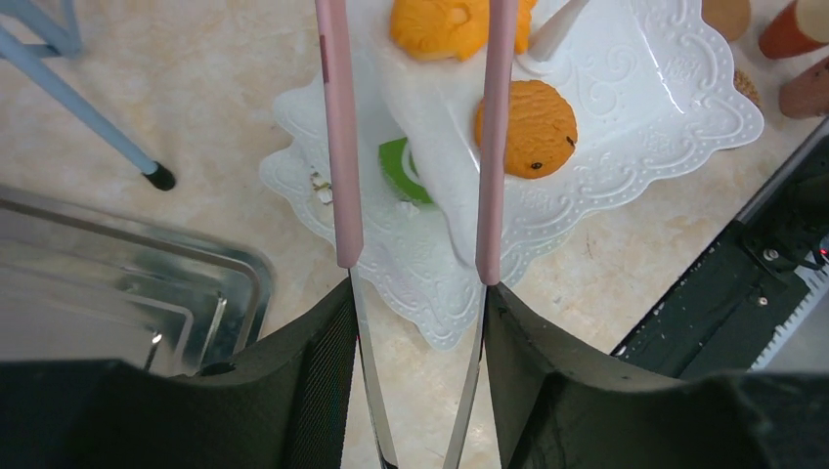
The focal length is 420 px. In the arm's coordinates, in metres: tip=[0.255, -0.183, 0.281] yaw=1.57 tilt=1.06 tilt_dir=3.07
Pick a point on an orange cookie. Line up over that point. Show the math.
Orange cookie: at (533, 127)
Spot straight below the gripper: (388, 303)
Error right in the image ≈ 0.045 m
Error up in the image ≈ 0.065 m
Image right, in the arm's axes = (cos(yaw), sin(yaw)) = (cos(1.57), sin(1.57)) = (0.001, 1.000)
Image up, in the arm's axes = (-sin(yaw), cos(yaw)) = (-1.000, 0.001)
Move = error right · image right + error up · image up = 0.045 · (0.001, 1.000) + 0.065 · (-1.000, 0.001) = (-0.065, 0.045) m
Goal = tip + move = (0.255, -0.183) + (-0.065, 0.045) = (0.190, -0.138) m
Length of the move = √((-0.065)² + 0.045²) = 0.079 m
Lined up before the move (within 0.02 m)? 0.079 ≥ 0.02, so no
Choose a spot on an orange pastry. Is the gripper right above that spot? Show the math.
Orange pastry: at (440, 24)
Spot straight below the gripper: (388, 303)
Error right in the image ≈ 0.005 m
Error up in the image ≈ 0.097 m
Image right, in the arm's axes = (cos(yaw), sin(yaw)) = (cos(1.57), sin(1.57)) = (0.001, 1.000)
Image up, in the arm's axes = (-sin(yaw), cos(yaw)) = (-1.000, 0.001)
Move = error right · image right + error up · image up = 0.005 · (0.001, 1.000) + 0.097 · (-1.000, 0.001) = (-0.097, 0.005) m
Goal = tip + move = (0.255, -0.183) + (-0.097, 0.005) = (0.158, -0.178) m
Length of the move = √((-0.097)² + 0.005²) = 0.097 m
Lined up (within 0.02 m)? 0.097 ≥ 0.02, so no
